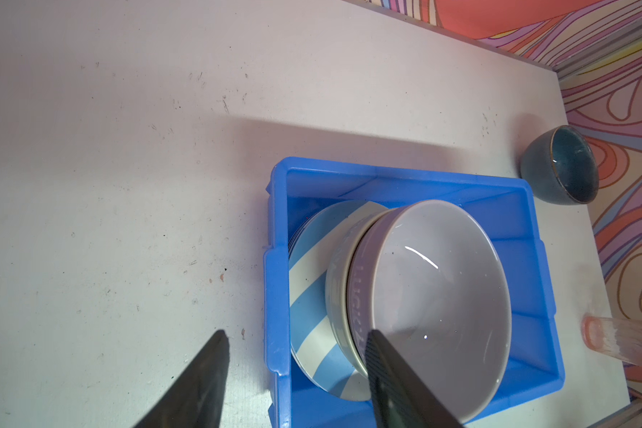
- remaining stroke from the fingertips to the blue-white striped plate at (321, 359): 9 cm.
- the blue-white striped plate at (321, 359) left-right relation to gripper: Right.
